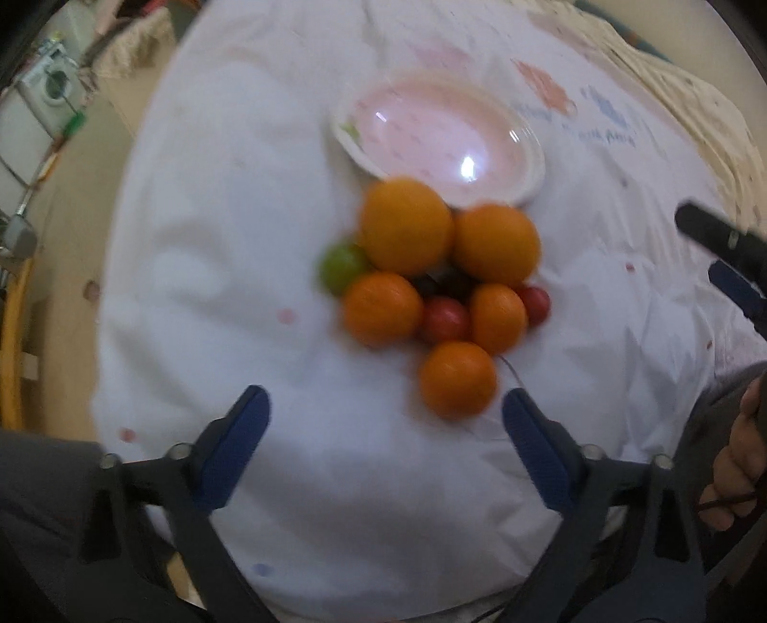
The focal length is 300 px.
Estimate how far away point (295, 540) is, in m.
0.116
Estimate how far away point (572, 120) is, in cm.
29.5
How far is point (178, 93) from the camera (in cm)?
20.9
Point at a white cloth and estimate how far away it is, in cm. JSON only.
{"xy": [366, 509], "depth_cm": 12.5}
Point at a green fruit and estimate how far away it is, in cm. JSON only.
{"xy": [344, 262], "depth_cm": 16.9}
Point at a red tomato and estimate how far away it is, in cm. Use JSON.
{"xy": [446, 318], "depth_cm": 16.5}
